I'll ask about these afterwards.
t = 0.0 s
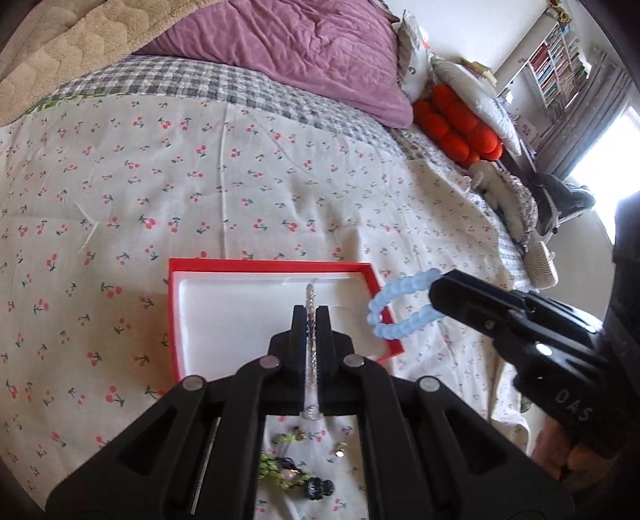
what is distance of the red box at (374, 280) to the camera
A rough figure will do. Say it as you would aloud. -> twenty-two centimetres
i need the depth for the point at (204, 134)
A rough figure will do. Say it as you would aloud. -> twenty-seven centimetres
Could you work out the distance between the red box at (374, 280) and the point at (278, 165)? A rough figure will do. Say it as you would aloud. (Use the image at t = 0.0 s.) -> twenty centimetres
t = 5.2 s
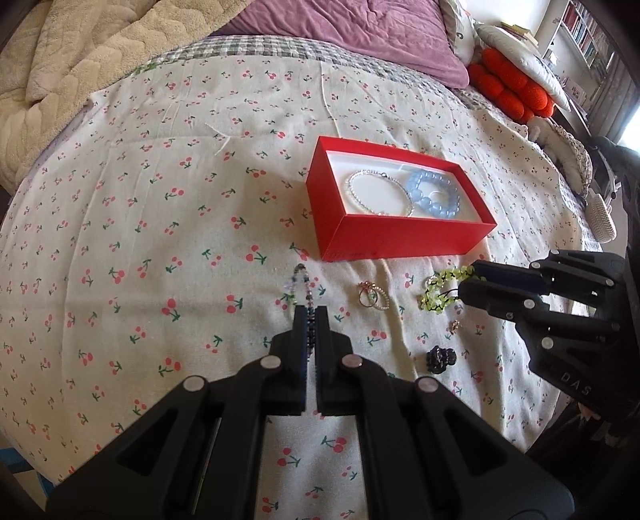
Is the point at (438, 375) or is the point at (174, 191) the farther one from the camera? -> the point at (174, 191)
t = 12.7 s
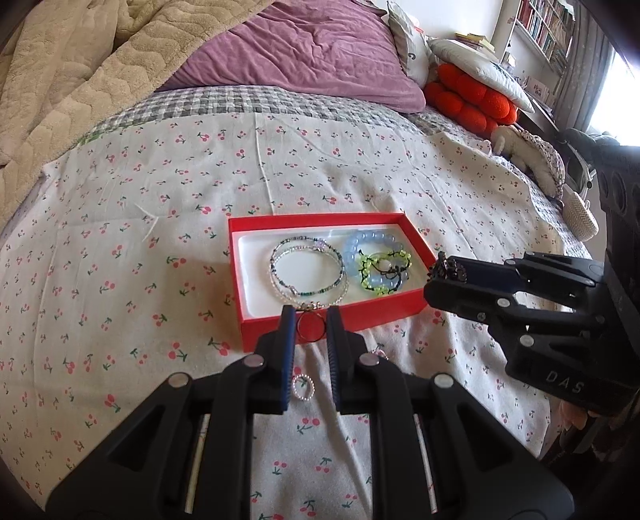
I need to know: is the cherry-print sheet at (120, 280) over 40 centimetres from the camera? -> no
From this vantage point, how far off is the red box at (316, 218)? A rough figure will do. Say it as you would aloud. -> twenty-one centimetres
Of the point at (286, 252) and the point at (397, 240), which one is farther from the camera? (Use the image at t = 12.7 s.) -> the point at (397, 240)
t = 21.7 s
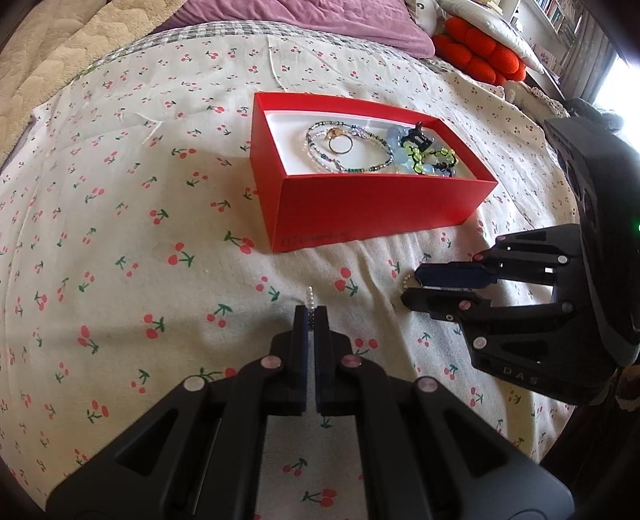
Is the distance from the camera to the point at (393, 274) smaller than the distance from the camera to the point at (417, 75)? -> yes
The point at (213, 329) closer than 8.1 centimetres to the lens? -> no
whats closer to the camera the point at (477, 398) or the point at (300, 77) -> the point at (477, 398)
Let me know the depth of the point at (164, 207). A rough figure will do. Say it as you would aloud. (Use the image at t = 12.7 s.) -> twenty-four centimetres
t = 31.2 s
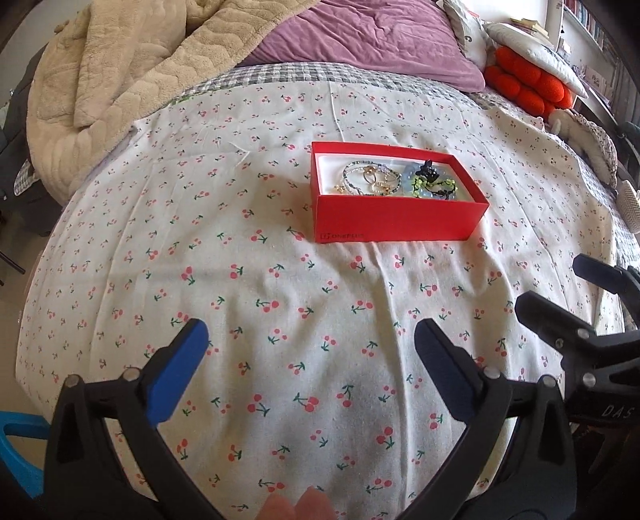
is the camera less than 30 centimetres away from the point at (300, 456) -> yes
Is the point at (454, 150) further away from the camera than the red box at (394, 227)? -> yes
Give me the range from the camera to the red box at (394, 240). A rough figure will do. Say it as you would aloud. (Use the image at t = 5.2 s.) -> nineteen centimetres
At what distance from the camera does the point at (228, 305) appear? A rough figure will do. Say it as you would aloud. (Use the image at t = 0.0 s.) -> sixteen centimetres
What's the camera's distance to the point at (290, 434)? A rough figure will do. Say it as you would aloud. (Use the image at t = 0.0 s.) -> sixteen centimetres
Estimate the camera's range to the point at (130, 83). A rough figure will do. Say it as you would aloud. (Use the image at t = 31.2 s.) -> forty-one centimetres
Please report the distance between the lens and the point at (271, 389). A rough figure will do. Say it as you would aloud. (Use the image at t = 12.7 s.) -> seven centimetres
